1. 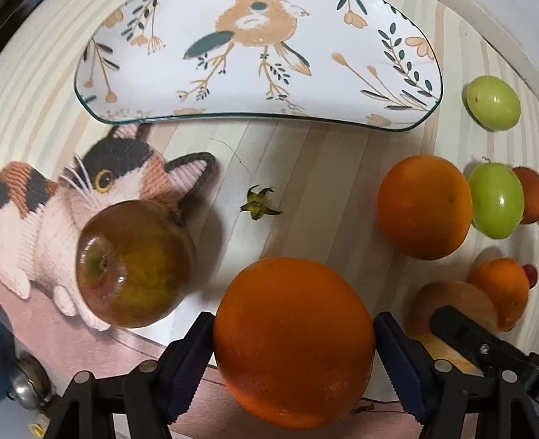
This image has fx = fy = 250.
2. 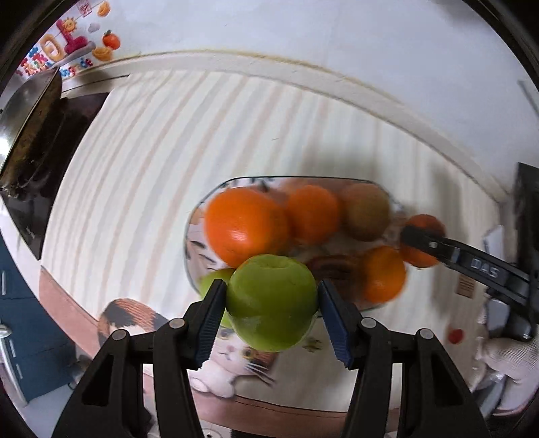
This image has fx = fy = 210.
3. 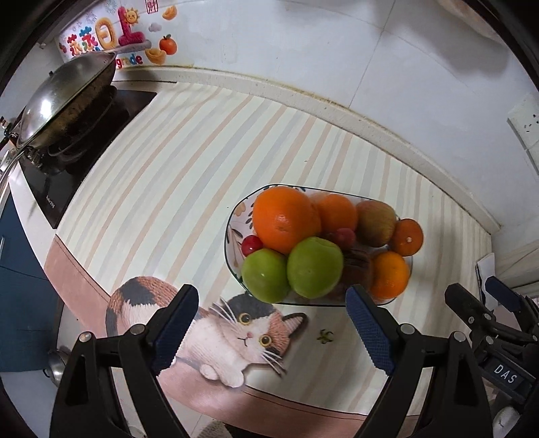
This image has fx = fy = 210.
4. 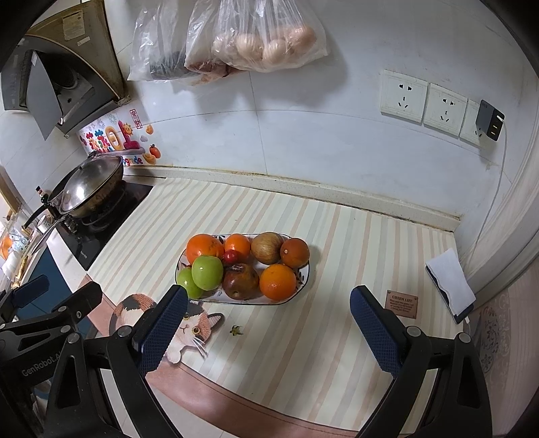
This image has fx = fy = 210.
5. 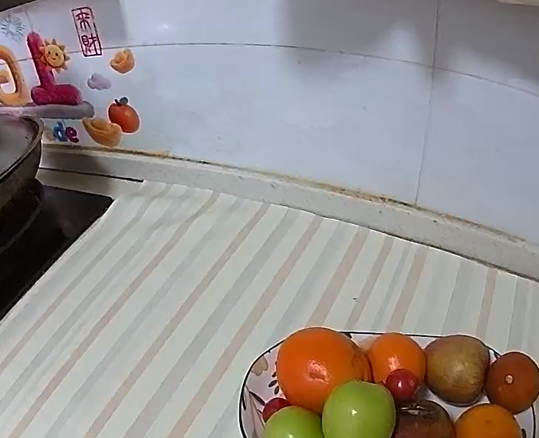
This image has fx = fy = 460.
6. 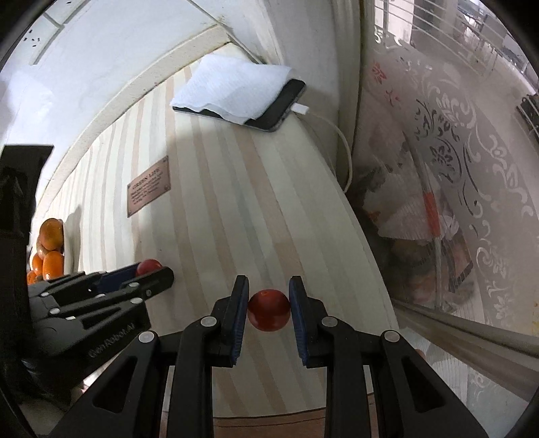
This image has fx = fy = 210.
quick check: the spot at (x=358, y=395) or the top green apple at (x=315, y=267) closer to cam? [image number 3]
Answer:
The top green apple at (x=315, y=267).
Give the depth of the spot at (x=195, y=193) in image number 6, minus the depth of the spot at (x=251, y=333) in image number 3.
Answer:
-5.6 centimetres.
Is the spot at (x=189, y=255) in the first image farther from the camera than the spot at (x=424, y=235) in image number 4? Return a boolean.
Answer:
False
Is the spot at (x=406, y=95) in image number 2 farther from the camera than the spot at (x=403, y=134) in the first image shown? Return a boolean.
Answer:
True
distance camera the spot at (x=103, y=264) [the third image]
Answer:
24.8 centimetres.
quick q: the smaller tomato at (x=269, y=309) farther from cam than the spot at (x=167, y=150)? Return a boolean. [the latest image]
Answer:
False
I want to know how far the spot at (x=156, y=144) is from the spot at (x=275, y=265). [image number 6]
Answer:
21.1 centimetres.
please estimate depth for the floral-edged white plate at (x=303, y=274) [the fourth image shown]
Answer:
37.7 centimetres.
